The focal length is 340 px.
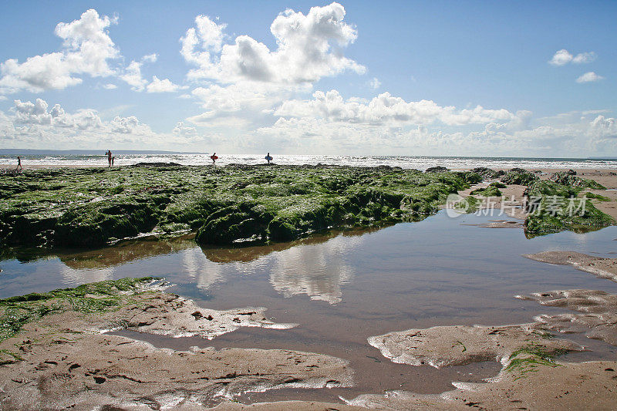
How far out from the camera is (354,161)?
2702 inches

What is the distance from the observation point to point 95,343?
362 cm

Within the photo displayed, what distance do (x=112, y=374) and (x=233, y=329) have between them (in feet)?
4.24

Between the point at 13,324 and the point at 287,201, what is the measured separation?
25.5 feet

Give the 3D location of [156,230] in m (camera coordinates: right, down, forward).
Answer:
(-4.39, 0.71, 9.90)

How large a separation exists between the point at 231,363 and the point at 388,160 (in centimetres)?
7378

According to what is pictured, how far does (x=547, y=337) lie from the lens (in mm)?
3664

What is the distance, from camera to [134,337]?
152 inches

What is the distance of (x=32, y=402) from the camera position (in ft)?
8.71

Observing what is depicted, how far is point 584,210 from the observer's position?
34.0 feet

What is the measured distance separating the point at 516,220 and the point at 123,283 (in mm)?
10964

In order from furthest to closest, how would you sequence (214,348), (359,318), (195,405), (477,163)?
(477,163) → (359,318) → (214,348) → (195,405)

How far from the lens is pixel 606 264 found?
19.9 feet

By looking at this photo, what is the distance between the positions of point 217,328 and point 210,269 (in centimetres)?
246

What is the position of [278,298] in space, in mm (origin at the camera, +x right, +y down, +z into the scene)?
(-428, 1333, 4949)

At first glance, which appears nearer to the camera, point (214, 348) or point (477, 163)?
point (214, 348)

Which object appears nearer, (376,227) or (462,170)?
(376,227)

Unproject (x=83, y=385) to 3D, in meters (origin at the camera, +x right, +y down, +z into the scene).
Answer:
(-1.87, 1.50, 2.86)

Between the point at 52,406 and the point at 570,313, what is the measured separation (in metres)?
5.48

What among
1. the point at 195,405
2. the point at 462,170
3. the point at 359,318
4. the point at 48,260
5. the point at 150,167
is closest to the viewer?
the point at 195,405

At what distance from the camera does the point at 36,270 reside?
6.45 metres

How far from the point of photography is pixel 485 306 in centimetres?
457

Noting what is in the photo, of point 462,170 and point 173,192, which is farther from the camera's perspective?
point 462,170
